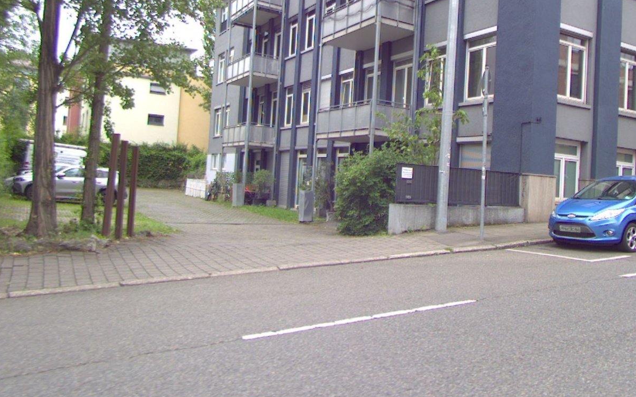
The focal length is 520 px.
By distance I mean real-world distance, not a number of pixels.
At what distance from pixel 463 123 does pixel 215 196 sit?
59.7 ft

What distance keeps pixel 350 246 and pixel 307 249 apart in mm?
900

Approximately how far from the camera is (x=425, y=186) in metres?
13.0

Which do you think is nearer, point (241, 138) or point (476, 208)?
point (476, 208)

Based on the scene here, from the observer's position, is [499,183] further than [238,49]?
No

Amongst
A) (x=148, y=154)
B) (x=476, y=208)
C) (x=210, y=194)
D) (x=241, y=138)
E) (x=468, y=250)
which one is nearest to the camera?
(x=468, y=250)

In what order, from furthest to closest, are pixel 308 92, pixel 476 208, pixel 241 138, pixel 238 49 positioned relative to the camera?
1. pixel 238 49
2. pixel 241 138
3. pixel 308 92
4. pixel 476 208

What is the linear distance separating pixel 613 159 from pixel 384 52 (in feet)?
29.5

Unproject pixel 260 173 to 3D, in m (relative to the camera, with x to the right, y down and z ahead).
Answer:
(-3.08, -1.32, 28.04)

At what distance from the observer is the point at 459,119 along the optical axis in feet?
47.8

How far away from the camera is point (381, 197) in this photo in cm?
1544

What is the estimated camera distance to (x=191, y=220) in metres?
18.2

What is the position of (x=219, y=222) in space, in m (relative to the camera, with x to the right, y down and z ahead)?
(-3.42, 0.78, 18.28)

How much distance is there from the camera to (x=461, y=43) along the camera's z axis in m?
16.8

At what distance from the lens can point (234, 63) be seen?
3012 centimetres

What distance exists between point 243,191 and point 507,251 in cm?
2183

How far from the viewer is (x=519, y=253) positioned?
932 centimetres

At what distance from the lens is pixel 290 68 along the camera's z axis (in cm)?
2818

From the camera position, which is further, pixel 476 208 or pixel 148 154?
pixel 148 154

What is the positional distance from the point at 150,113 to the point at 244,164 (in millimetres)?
23522

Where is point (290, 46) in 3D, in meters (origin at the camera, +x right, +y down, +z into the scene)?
(-1.54, -8.30, 29.29)

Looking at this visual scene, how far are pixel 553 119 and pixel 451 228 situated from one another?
5.43 m

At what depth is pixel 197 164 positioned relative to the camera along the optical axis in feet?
137
